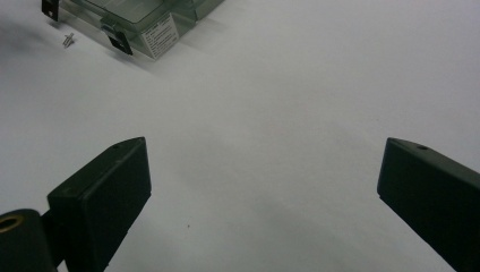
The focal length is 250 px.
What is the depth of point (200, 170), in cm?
17.9
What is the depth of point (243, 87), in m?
0.21
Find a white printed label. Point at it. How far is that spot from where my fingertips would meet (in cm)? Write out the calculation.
Where the fingertips would meet: pixel (259, 150), depth ≈ 11.2 cm
White printed label: pixel (161, 36), depth ≈ 22.4 cm
Ahead = object depth - fingertip depth = 22.4 - 11.2 = 11.2 cm
Right of the fingertips ≈ -8.0 cm
Down from the fingertips ≈ -9.7 cm
Distance = √(ahead² + right² + down²) = √(11.2² + (-8.0)² + (-9.7)²) = 16.8 cm
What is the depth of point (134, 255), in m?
0.16
